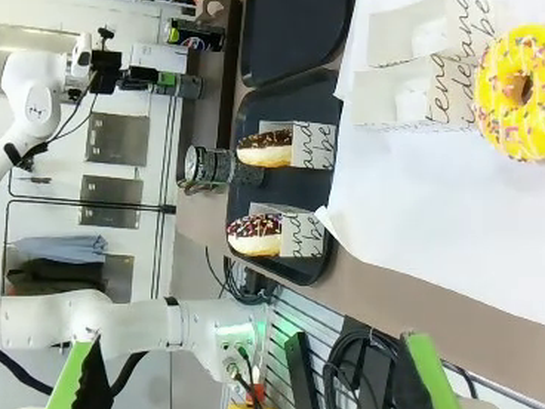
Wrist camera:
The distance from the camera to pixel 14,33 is 397.6 centimeters.
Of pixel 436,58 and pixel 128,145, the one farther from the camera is pixel 128,145.
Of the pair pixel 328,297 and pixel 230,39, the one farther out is pixel 230,39.
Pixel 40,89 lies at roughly 94.1 centimeters from the camera.
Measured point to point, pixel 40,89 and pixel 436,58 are 80.1 centimeters apart.
